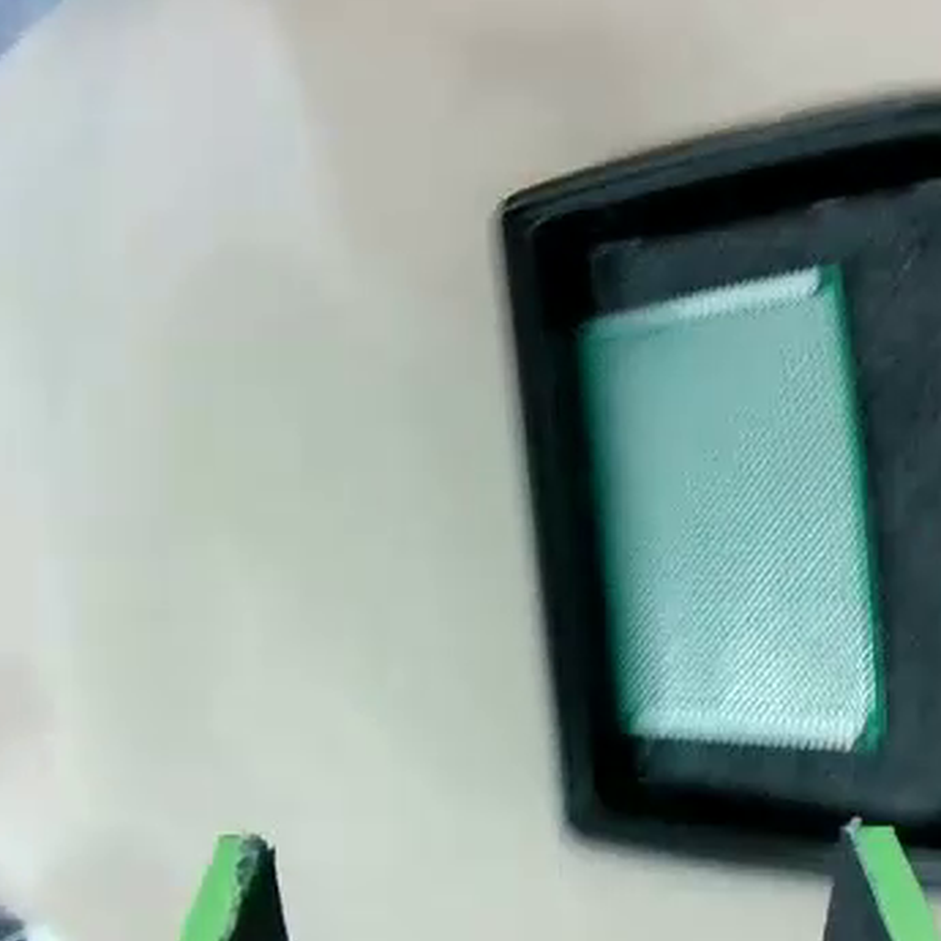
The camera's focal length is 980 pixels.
Q1. Give an estimate of the overall length of the thin green patterned PCB located at (721, 396).
A1. 12.3 centimetres

